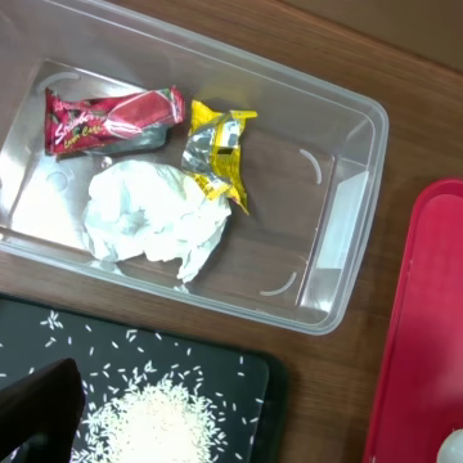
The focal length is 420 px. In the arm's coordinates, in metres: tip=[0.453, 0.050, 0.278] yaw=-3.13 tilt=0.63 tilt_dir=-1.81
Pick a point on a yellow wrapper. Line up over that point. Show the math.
Yellow wrapper: pixel (211, 162)
Spot straight below the gripper: (228, 317)
Gap right in the picture: about -0.020 m
Gap up in the picture: about 0.130 m
Picture right, in the arm's axes = (cos(yaw), sin(yaw)) = (cos(-3.13), sin(-3.13)) = (-1.000, -0.012)
Picture up, in the arm's axes = (-sin(yaw), cos(yaw)) = (0.012, -1.000)
Move = gap right * picture right + gap up * picture up = -0.020 * (-1.000, -0.012) + 0.130 * (0.012, -1.000) = (0.022, -0.130) m
Goal = tip + move = (0.453, 0.050) + (0.022, -0.130) = (0.475, -0.080) m
Length of the move = sqrt(0.022^2 + (-0.130)^2) = 0.132 m
Lined up before moving (within 0.02 m)? 0.132 >= 0.02, so no
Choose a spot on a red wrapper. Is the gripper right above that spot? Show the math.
Red wrapper: pixel (88, 124)
Spot straight below the gripper: (228, 317)
Gap right in the picture: about -0.124 m
Gap up in the picture: about 0.160 m
Picture right, in the arm's axes = (cos(yaw), sin(yaw)) = (cos(-3.13), sin(-3.13)) = (-1.000, -0.012)
Picture up, in the arm's axes = (-sin(yaw), cos(yaw)) = (0.012, -1.000)
Move = gap right * picture right + gap up * picture up = -0.124 * (-1.000, -0.012) + 0.160 * (0.012, -1.000) = (0.126, -0.159) m
Goal = tip + move = (0.453, 0.050) + (0.126, -0.159) = (0.579, -0.109) m
Length of the move = sqrt(0.126^2 + (-0.159)^2) = 0.203 m
Lined up (within 0.02 m)? 0.203 >= 0.02, so no
